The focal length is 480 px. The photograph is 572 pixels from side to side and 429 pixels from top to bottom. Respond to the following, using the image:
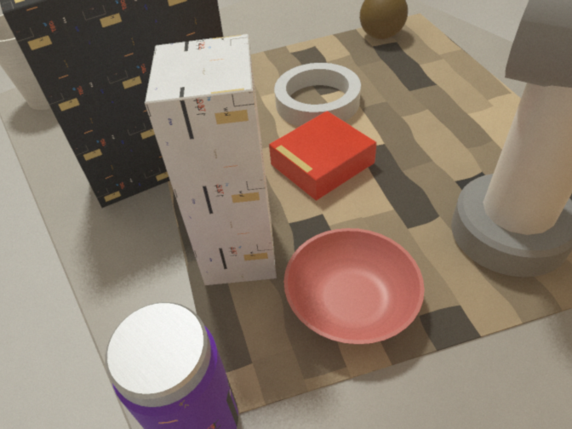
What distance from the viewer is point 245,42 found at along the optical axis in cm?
31.7

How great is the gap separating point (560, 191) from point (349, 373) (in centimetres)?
20.6

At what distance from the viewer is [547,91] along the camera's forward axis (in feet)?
1.039

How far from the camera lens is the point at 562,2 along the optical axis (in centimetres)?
27.8

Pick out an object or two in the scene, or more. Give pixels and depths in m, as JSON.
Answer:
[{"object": "bowl", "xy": [354, 286], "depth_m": 0.414}, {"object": "box", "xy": [214, 154], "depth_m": 0.314}]

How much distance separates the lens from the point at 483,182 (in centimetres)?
44.4

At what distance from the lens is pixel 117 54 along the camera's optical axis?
1.314ft

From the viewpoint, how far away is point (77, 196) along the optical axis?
516 millimetres

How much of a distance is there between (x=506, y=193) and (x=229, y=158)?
22.1cm

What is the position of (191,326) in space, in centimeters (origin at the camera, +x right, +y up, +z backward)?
(-5.3, -6.3, -26.5)

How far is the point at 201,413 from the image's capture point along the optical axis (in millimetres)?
271

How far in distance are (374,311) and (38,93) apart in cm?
51.4

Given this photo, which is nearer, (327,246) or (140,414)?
(140,414)

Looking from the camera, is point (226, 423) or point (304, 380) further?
point (304, 380)

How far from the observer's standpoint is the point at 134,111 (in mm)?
443

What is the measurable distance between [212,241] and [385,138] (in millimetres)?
261

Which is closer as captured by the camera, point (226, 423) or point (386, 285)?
point (226, 423)

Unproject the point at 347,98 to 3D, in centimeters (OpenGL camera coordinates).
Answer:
(7.1, 13.5, -56.1)
